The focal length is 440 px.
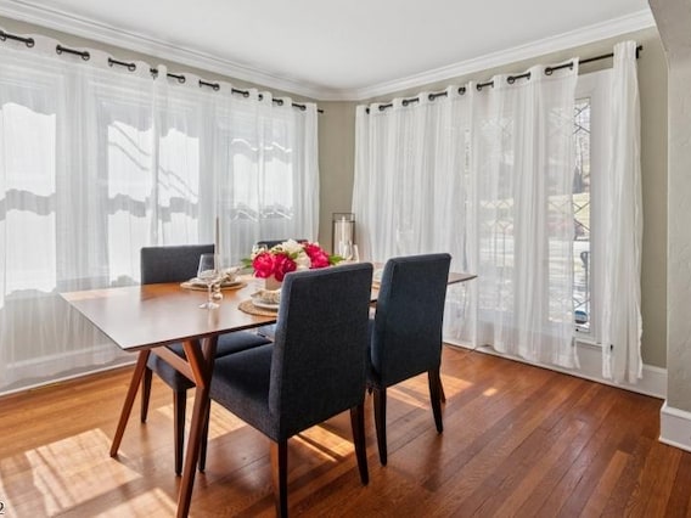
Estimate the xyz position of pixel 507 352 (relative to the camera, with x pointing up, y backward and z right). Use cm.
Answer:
(-72, -350, 126)

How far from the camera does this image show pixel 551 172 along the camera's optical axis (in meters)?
3.19

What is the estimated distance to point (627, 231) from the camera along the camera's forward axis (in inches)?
113

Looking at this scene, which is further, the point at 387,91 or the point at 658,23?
the point at 387,91

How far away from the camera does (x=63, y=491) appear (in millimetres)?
1808

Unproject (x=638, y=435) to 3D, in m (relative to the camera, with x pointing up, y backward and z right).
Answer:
(-0.93, -2.40, 1.54)

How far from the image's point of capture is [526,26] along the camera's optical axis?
2.99 metres

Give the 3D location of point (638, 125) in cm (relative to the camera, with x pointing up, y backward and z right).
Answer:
(82, -281, 181)

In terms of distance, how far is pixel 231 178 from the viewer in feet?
12.2

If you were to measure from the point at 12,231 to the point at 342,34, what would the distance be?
2.49m

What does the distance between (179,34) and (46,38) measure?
32.1 inches

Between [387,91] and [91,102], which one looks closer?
[91,102]

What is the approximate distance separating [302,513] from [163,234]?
232 cm

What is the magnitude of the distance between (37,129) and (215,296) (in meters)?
1.74

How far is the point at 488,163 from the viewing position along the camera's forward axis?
3.53m

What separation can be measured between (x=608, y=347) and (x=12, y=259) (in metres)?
3.81

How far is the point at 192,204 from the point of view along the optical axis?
3.47 m

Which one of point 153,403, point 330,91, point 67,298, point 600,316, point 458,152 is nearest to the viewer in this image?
point 67,298

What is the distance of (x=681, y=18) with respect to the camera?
1953mm

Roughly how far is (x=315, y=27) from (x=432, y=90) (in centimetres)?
136

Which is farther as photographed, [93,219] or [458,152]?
[458,152]

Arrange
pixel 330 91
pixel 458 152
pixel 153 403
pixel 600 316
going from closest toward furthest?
pixel 153 403 → pixel 600 316 → pixel 458 152 → pixel 330 91

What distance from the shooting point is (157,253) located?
2.52 metres
